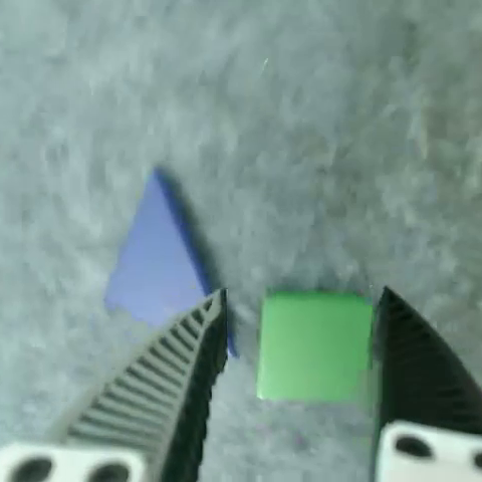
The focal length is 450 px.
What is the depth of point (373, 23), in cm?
13.0
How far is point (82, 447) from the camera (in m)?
0.073
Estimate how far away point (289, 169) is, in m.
0.138
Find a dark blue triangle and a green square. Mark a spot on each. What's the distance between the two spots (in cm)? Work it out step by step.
Dark blue triangle: pixel (161, 256), depth: about 13.8 cm
Green square: pixel (315, 344), depth: about 13.8 cm
Gap across the image: about 5.4 cm
Depth gap = 13.8 - 13.8 = 0.0 cm
Straight-line distance = sqrt(gap across the image^2 + depth gap^2) = sqrt(5.4^2 + 0.0^2) = 5.4 cm
